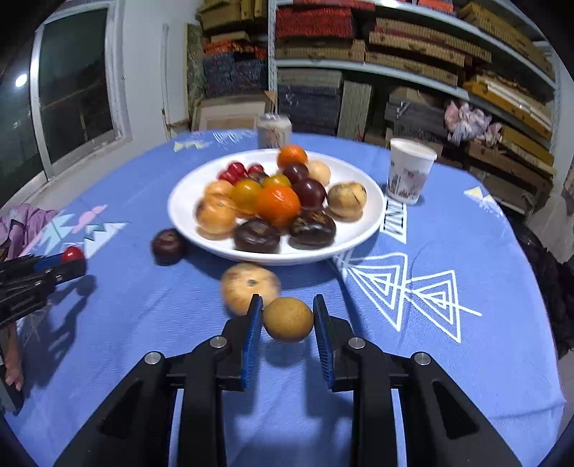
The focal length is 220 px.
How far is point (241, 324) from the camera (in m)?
0.091
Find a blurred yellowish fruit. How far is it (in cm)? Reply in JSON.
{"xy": [249, 286], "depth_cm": 15.1}
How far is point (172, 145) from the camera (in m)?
0.526
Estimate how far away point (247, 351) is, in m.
0.075
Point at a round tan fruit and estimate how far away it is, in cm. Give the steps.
Location: (288, 319)
Edge pixels: (288, 296), (288, 342)
Size in pixels = 342 − 296 = 46 px
Physical size ≈ 2.5 cm
Distance = focal length × physical size / size in pixels = 220 × 2.5 / 46 = 12.0 cm
